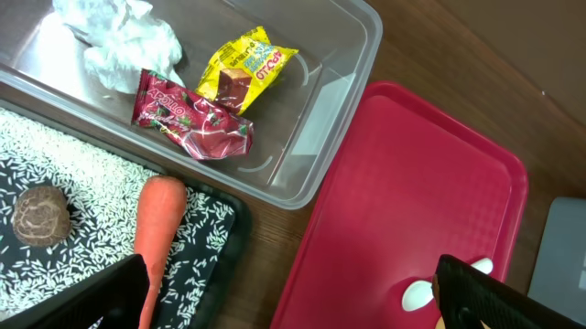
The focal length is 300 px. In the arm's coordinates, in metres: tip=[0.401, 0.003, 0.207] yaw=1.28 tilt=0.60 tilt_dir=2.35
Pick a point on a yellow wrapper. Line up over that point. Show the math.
Yellow wrapper: at (249, 60)
Spot straight below the gripper: (225, 210)
Offset right in the image ≈ 0.015 m
Offset up in the image ≈ 0.141 m
Image right, in the arm's axes = (cos(yaw), sin(yaw)) = (cos(1.28), sin(1.28)) = (0.287, 0.958)
Image up, in the arm's axes = (-sin(yaw), cos(yaw)) = (-0.958, 0.287)
Move = offset right · image right + offset up · image up = 0.015 · (0.287, 0.958) + 0.141 · (-0.958, 0.287) = (-0.131, 0.055) m
New position = tip + move = (0.401, 0.003) + (-0.131, 0.055) = (0.270, 0.058) m
Distance to move = √((-0.131)² + 0.055²) = 0.142 m
Lined up to begin with (within 0.02 m)? 0.142 ≥ 0.02, so no
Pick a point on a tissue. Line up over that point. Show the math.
Tissue: at (131, 37)
Spot straight below the gripper: (225, 210)
Offset right in the image ≈ -0.085 m
Offset up in the image ≈ 0.147 m
Image right, in the arm's axes = (cos(yaw), sin(yaw)) = (cos(1.28), sin(1.28)) = (0.287, 0.958)
Image up, in the arm's axes = (-sin(yaw), cos(yaw)) = (-0.958, 0.287)
Move = offset right · image right + offset up · image up = -0.085 · (0.287, 0.958) + 0.147 · (-0.958, 0.287) = (-0.165, -0.039) m
New position = tip + move = (0.401, 0.003) + (-0.165, -0.039) = (0.236, -0.036) m
Distance to move = √((-0.165)² + (-0.039)²) = 0.170 m
Lined up to begin with (within 0.02 m)? 0.170 ≥ 0.02, so no
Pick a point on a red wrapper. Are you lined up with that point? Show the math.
Red wrapper: at (212, 132)
Spot straight below the gripper: (225, 210)
Offset right in the image ≈ -0.016 m
Offset up in the image ≈ 0.070 m
Image right, in the arm's axes = (cos(yaw), sin(yaw)) = (cos(1.28), sin(1.28)) = (0.287, 0.958)
Image up, in the arm's axes = (-sin(yaw), cos(yaw)) = (-0.958, 0.287)
Move = offset right · image right + offset up · image up = -0.016 · (0.287, 0.958) + 0.070 · (-0.958, 0.287) = (-0.072, 0.005) m
New position = tip + move = (0.401, 0.003) + (-0.072, 0.005) = (0.329, 0.008) m
Distance to move = √((-0.072)² + 0.005²) = 0.072 m
Lined up (within 0.02 m)? 0.072 ≥ 0.02, so no
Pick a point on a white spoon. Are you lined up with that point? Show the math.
White spoon: at (417, 296)
Spot straight below the gripper: (225, 210)
Offset right in the image ≈ 0.230 m
Offset up in the image ≈ -0.109 m
Image right, in the arm's axes = (cos(yaw), sin(yaw)) = (cos(1.28), sin(1.28)) = (0.287, 0.958)
Image up, in the arm's axes = (-sin(yaw), cos(yaw)) = (-0.958, 0.287)
Move = offset right · image right + offset up · image up = 0.230 · (0.287, 0.958) + (-0.109) · (-0.958, 0.287) = (0.170, 0.189) m
New position = tip + move = (0.401, 0.003) + (0.170, 0.189) = (0.571, 0.192) m
Distance to move = √(0.170² + 0.189²) = 0.254 m
Lined up (within 0.02 m)? 0.254 ≥ 0.02, so no
